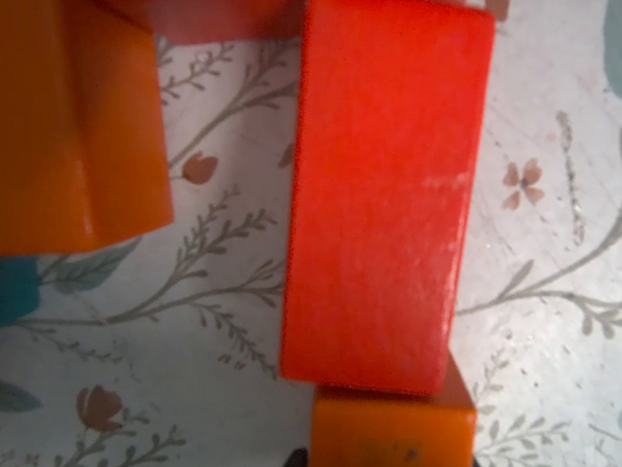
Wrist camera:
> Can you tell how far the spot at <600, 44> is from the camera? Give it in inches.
3.1 inches
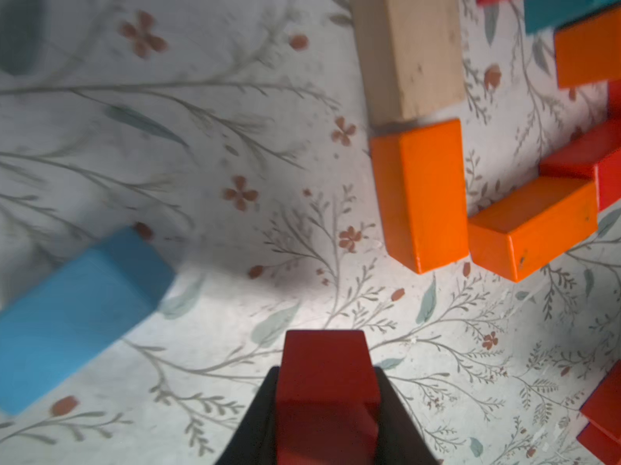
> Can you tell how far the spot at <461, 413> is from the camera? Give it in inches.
7.5 inches
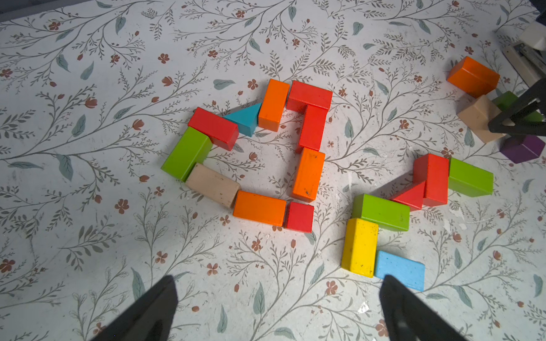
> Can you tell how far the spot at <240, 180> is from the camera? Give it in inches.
11.1 inches
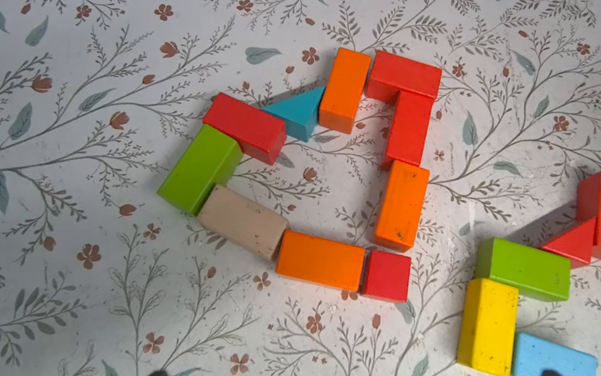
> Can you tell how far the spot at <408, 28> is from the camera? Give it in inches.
13.8 inches
